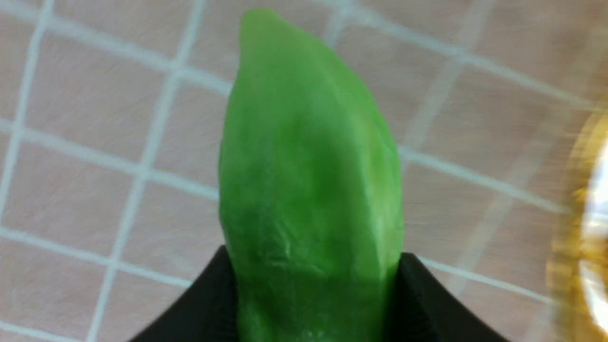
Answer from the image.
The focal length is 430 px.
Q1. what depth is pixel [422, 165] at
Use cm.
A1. 16.3 centimetres

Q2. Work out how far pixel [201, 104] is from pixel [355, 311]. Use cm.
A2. 9.6 centimetres

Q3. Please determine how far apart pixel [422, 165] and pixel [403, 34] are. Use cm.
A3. 4.8 centimetres

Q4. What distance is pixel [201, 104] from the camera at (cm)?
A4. 15.2 centimetres

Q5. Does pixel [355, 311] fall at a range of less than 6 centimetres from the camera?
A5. No

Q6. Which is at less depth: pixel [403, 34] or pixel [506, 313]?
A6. Pixel [403, 34]

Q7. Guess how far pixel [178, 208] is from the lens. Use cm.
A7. 16.1 centimetres

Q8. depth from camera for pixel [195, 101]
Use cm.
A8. 15.2 centimetres

